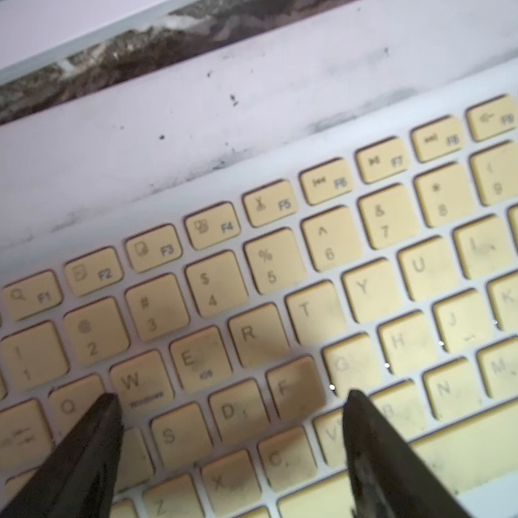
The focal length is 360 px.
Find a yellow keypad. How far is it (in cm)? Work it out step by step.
Position in the image: (448, 255)
Opposite edges: (419, 244), (437, 294)
Apparent size = √((437 − 419)² + (294 − 244)²) = 53 px
Physical size ≈ 1.4 cm
Distance from the camera = focal length × physical size / apparent size = 360 × 1.4 / 53 = 9.5 cm
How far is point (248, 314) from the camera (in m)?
0.095
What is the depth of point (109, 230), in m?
0.094
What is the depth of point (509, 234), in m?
0.101
